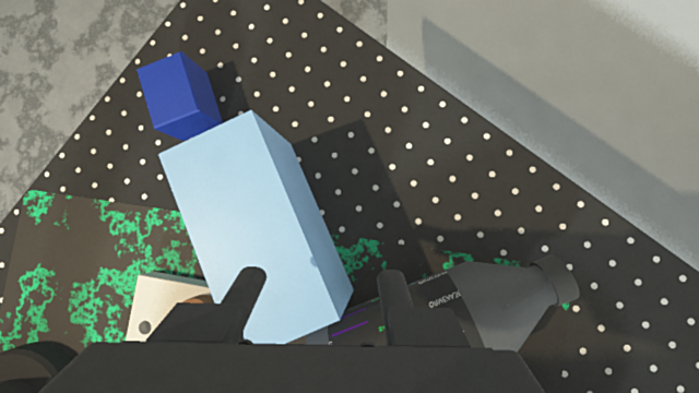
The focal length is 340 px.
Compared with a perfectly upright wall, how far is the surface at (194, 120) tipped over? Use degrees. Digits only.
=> 0
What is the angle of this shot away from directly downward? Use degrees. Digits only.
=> 7
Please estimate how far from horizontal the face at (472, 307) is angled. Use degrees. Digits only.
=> 22
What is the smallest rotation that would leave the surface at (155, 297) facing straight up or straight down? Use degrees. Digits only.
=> 0
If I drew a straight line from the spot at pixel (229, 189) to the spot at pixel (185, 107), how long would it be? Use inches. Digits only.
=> 4
